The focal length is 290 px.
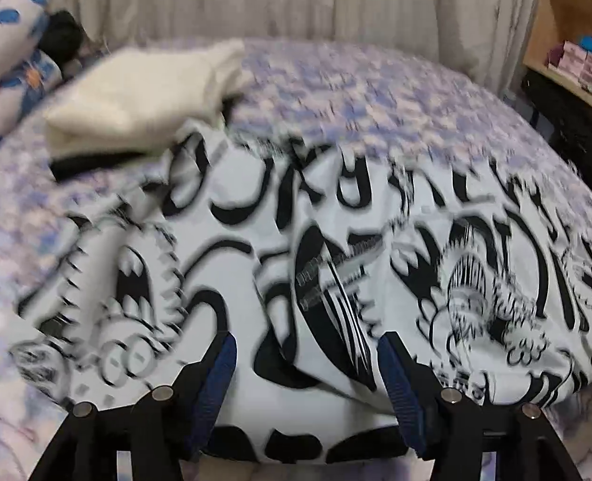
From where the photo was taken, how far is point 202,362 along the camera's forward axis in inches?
3.56

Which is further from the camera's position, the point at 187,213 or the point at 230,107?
the point at 230,107

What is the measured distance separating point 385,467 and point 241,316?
0.391 ft

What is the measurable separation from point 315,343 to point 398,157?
0.986 ft

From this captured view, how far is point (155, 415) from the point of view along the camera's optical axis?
61 millimetres

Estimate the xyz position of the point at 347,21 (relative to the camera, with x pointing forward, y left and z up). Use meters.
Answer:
(0.989, -0.214, 0.962)

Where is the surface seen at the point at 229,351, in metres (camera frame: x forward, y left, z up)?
(0.109, 0.027, -0.044)

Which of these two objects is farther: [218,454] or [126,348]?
[126,348]

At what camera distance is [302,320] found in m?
0.149

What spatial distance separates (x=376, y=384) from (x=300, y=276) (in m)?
0.072

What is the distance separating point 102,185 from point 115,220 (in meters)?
0.136

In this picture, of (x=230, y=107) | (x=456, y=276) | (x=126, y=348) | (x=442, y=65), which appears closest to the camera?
(x=126, y=348)

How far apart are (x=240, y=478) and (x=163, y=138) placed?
33.0 centimetres

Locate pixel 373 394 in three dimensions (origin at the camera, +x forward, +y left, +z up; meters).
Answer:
(0.124, -0.038, -0.075)

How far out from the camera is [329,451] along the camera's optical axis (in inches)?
4.38

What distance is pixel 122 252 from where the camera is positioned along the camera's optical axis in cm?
18.1

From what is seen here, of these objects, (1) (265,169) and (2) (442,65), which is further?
(2) (442,65)

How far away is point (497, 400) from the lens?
108mm

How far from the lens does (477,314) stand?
0.147m

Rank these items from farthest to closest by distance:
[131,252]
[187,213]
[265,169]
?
1. [265,169]
2. [187,213]
3. [131,252]

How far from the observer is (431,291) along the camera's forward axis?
0.158 meters

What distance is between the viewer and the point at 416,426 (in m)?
0.064

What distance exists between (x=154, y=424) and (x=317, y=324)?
0.101 m
